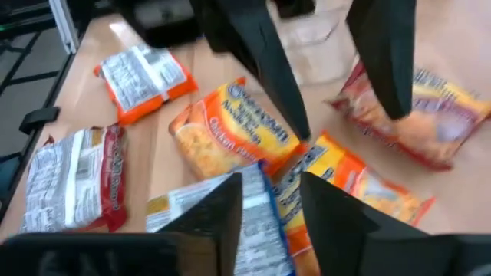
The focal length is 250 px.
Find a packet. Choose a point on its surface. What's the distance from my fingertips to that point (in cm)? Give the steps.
Where the fingertips would meet: at (271, 181), depth ≈ 10.9 cm
Packet: at (147, 79), depth ≈ 33.5 cm
Ahead = object depth − fingertip depth = 33.5 − 10.9 = 22.6 cm
Right of the fingertips ≈ -14.4 cm
Down from the fingertips ≈ -10.0 cm
Distance = √(ahead² + right² + down²) = √(22.6² + (-14.4)² + (-10.0)²) = 28.6 cm
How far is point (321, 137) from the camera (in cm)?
24.0
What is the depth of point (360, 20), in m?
0.124
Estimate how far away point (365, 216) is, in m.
0.066
